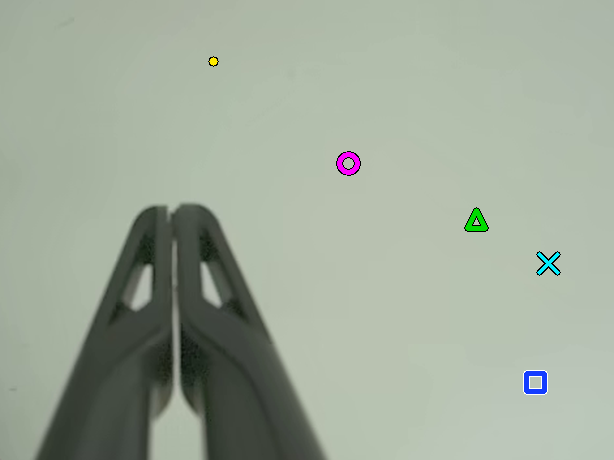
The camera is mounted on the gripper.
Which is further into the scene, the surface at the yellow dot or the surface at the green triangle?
surface at the green triangle
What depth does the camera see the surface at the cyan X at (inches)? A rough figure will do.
34
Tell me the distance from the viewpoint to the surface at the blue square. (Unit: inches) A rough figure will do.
39
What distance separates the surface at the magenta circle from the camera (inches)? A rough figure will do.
30
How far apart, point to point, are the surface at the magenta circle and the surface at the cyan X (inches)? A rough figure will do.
12
